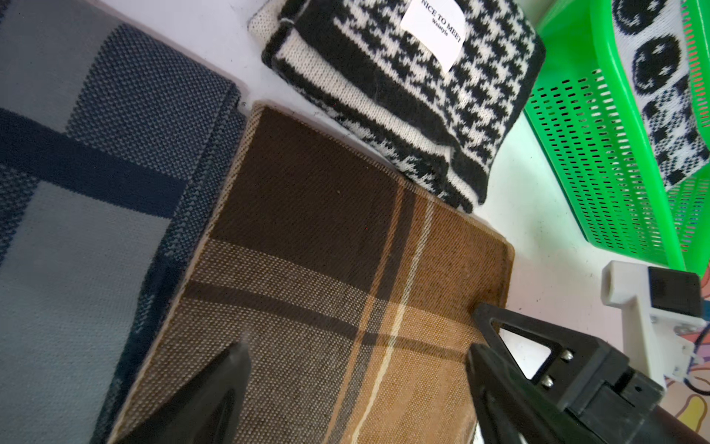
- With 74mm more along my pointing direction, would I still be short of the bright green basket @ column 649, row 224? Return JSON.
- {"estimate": true}
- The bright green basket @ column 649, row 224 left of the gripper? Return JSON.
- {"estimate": false}
